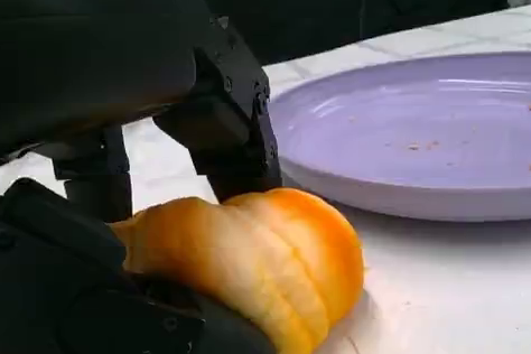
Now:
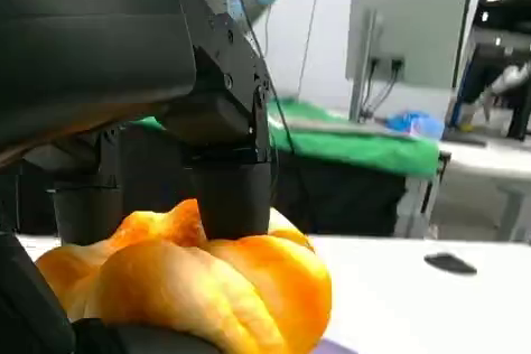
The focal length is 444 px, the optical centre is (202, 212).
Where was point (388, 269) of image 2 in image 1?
[520, 27]
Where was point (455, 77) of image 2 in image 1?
out of view
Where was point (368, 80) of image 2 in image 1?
out of view
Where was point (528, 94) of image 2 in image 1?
out of view
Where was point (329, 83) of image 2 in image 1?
out of view
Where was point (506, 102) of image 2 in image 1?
out of view
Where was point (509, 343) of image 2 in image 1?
out of view
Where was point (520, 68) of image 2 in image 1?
out of view
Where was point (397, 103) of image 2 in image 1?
out of view
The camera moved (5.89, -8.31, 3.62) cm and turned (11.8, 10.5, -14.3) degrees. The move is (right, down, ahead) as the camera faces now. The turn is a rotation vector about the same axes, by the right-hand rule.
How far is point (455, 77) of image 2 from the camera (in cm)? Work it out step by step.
Match in image 1: out of view, so can't triangulate
Depth: about 113.6 cm
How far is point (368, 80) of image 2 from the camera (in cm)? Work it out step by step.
Match in image 1: out of view, so can't triangulate
Depth: about 141.3 cm
